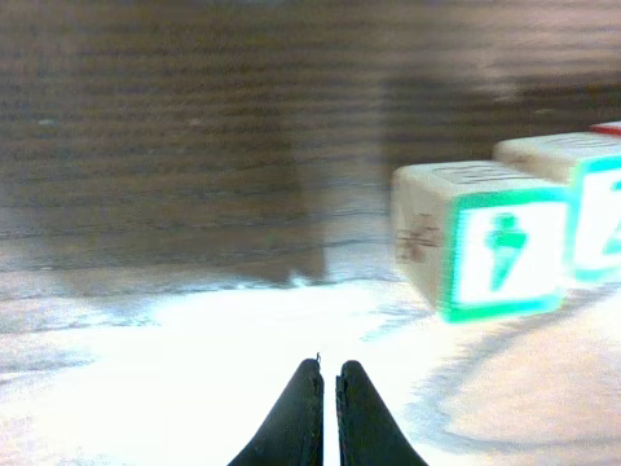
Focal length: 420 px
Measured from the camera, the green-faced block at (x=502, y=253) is 8.7 cm away.
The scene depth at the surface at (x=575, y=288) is 13.5 cm.
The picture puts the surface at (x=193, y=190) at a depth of 10.3 cm.
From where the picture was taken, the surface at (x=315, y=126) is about 10.3 cm away.
